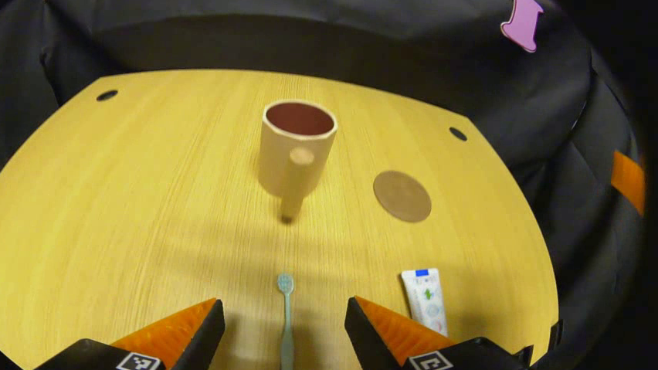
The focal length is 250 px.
1. Depth comparison between the spot at pixel [167, 74] and the spot at pixel [427, 208]: which is farther?
The spot at pixel [167, 74]
2. What's the distance to the spot at pixel [339, 29] from the camera position?
403 mm
3. How far is the spot at pixel [427, 208] from the spot at pixel [339, 29]?
408 mm
4. Estimate depth: the spot at pixel [123, 59].
351 mm
5. What's the camera depth reading for the spot at pixel [244, 83]?
420 mm
6. How far is the spot at pixel [422, 137] from me, looking through this camera?
435 mm
7. Find the real distance, not the image one, between the spot at pixel [167, 74] and the spot at pixel [244, 83].
189 mm
